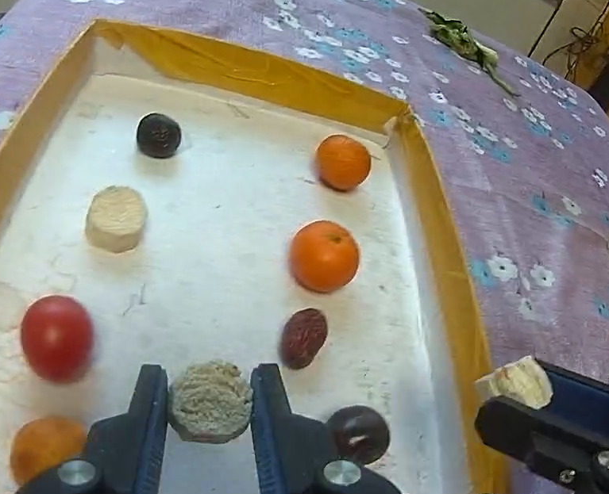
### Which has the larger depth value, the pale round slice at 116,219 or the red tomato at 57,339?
The more distant is the pale round slice.

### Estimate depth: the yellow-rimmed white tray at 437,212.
Estimated at 28.2 cm.

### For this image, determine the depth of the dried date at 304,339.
About 21.2 cm.

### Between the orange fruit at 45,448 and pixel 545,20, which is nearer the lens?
The orange fruit at 45,448 sits closer.

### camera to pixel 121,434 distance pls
About 8.7 cm from the camera.

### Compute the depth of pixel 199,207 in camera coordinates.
The camera is 25.6 cm from pixel 199,207.

